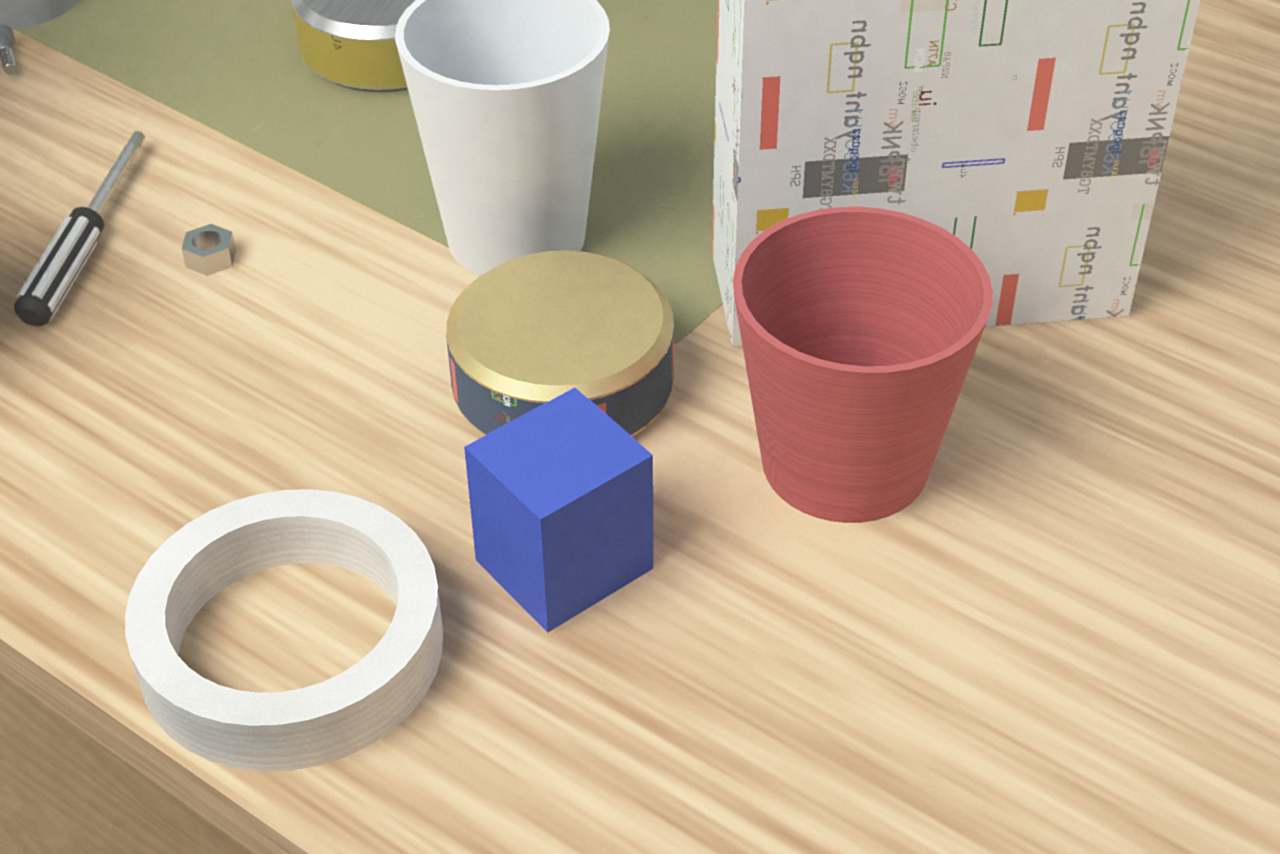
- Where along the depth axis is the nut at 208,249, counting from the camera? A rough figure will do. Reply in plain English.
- The depth of the nut at 208,249 is 30 inches.
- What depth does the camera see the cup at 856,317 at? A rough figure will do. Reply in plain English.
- The depth of the cup at 856,317 is 27 inches.
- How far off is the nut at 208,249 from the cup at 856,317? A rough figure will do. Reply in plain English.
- A string stretched from the cup at 856,317 to the nut at 208,249 would measure 11 inches.
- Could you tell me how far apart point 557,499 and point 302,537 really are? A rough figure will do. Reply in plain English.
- The Euclidean distance from point 557,499 to point 302,537 measures 4 inches.
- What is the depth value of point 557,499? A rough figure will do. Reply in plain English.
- The camera is separated from point 557,499 by 24 inches.
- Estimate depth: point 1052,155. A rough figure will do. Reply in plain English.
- The distance between the lens and point 1052,155 is 27 inches.
